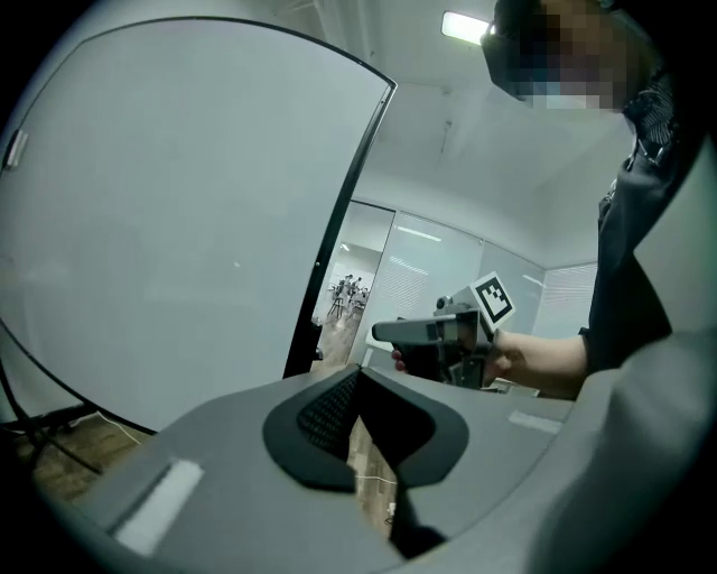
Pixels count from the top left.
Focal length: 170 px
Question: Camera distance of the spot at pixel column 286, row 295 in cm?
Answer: Approximately 26 centimeters

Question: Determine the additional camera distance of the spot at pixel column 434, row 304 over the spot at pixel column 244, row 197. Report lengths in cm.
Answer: Approximately 186 centimeters

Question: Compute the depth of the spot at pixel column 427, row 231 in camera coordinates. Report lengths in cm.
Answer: Approximately 211 centimeters

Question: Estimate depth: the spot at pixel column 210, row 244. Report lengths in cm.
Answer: Approximately 19 centimeters

